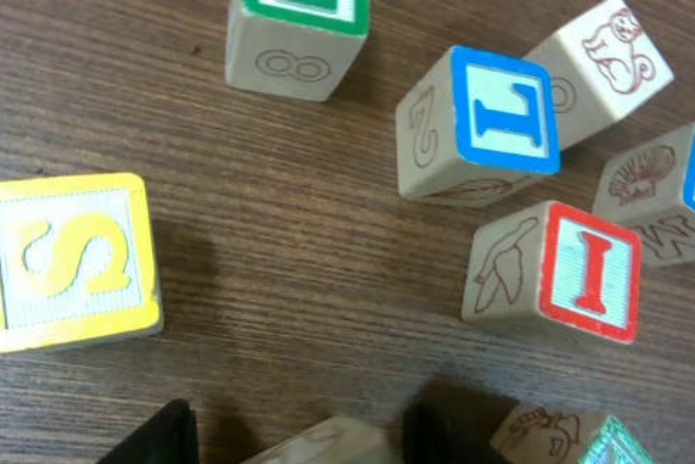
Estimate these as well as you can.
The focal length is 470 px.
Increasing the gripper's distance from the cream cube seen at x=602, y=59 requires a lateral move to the left.
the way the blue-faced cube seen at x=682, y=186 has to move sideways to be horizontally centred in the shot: left.
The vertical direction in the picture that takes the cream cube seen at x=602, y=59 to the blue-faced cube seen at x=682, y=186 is down.
